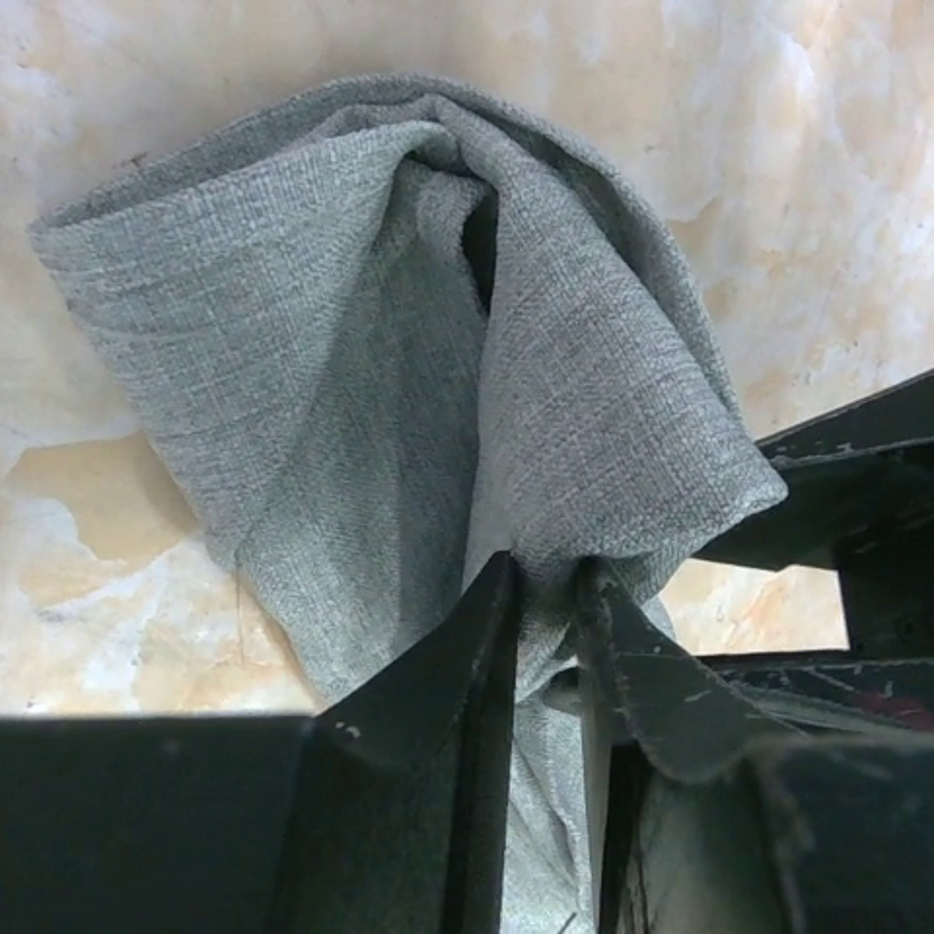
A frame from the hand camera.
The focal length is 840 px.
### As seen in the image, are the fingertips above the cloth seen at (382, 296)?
no

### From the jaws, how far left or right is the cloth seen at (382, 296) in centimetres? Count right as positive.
-3.2

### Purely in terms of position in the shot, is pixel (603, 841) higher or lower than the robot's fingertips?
lower

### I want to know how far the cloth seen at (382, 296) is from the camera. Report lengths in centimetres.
16.2

